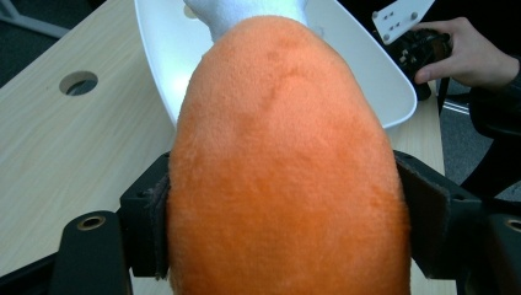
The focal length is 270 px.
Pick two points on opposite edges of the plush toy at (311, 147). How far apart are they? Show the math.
Real size ~ 6.0 cm
Endpoints: (173, 147), (390, 147)
Size in pixels = 390 - 173 = 217 px
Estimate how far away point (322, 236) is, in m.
0.060
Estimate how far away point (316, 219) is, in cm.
6.0
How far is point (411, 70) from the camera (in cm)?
32.9
